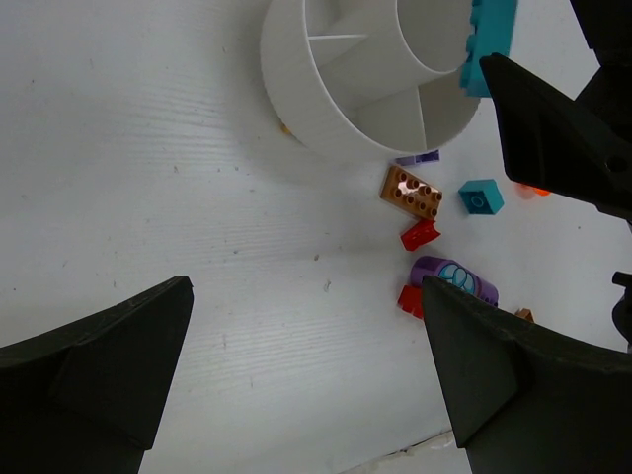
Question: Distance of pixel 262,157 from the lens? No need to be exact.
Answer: roughly 30 centimeters

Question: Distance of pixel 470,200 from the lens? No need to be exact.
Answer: roughly 40 centimeters

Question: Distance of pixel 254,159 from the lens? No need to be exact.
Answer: roughly 30 centimeters

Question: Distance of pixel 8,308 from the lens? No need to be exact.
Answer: roughly 23 centimeters

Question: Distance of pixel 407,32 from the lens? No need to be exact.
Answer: roughly 26 centimeters

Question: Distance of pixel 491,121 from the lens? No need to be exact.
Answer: roughly 42 centimeters

